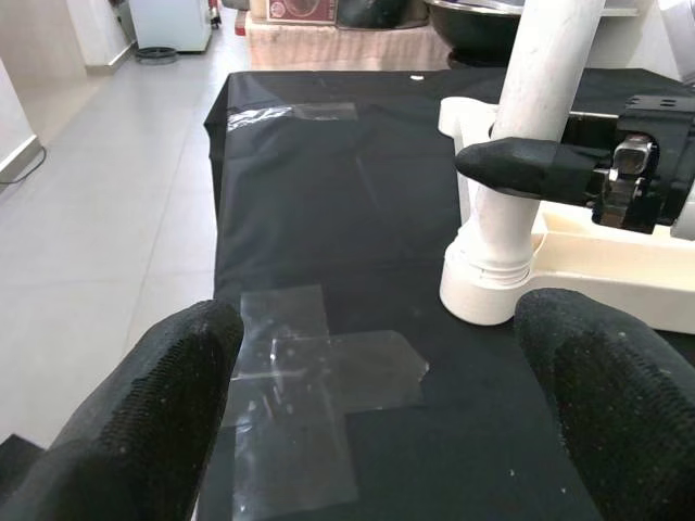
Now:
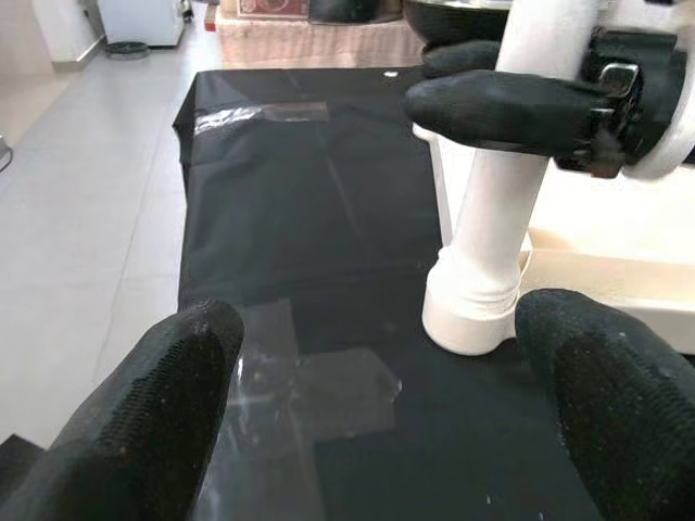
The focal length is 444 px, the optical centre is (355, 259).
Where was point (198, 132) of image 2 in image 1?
[231, 129]
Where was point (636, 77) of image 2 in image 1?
moved
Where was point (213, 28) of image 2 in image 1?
[243, 33]
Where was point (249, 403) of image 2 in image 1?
[282, 376]
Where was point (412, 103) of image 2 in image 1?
moved
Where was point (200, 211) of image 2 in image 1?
[234, 201]
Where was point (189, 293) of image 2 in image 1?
[224, 277]
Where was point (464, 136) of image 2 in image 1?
moved
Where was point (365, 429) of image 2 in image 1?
[393, 403]
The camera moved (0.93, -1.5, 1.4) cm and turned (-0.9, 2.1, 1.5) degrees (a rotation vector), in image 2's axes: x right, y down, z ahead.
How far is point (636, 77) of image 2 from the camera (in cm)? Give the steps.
In image 1: it moved, so can't triangulate
Depth ≈ 17.1 cm
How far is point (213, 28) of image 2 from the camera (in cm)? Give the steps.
In image 1: (243, 33)
Lens distortion: small
Without the rotation = (243, 33) rotated by (0.9, -2.1, -1.5) degrees = (218, 25)
Disparity in x = 218 - 213 = 5 px, too small to triangulate
Depth ≈ 110.9 cm
